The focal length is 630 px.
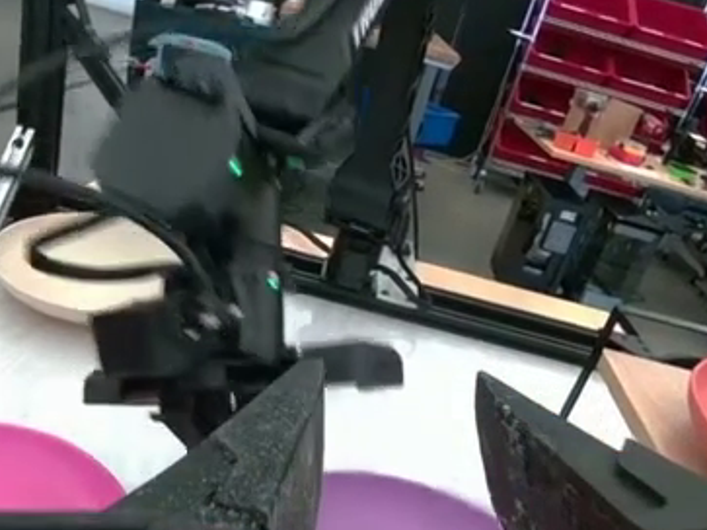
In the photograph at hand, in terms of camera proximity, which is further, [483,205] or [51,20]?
[483,205]

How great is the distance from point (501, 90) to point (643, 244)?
1.419m

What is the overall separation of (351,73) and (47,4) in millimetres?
363

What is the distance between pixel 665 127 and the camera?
3099mm

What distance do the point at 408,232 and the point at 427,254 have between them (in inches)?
85.23

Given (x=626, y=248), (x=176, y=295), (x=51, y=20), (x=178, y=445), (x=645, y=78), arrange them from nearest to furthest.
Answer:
(x=176, y=295), (x=178, y=445), (x=51, y=20), (x=626, y=248), (x=645, y=78)

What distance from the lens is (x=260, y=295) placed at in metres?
0.317

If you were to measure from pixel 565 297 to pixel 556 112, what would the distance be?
55.46 inches

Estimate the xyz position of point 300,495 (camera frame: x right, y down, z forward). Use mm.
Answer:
(-7, 29, 79)

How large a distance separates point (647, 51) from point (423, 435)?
3.636 m

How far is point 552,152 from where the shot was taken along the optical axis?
2667 millimetres

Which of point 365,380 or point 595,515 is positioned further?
point 365,380

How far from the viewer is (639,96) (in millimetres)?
3586

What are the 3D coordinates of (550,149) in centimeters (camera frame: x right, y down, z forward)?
(81.8, -48.3, 267.4)

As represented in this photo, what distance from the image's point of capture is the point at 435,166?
3925mm

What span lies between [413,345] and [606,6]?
3.489m

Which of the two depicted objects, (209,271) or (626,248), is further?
(626,248)

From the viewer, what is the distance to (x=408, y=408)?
0.550 m

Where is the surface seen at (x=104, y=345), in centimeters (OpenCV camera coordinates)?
(-11.8, 3.8, 29.3)

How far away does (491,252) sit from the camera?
3085mm

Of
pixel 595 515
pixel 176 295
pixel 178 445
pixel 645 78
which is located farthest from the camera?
pixel 645 78

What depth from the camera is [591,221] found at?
264.2cm

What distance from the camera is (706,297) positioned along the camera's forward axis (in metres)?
3.279
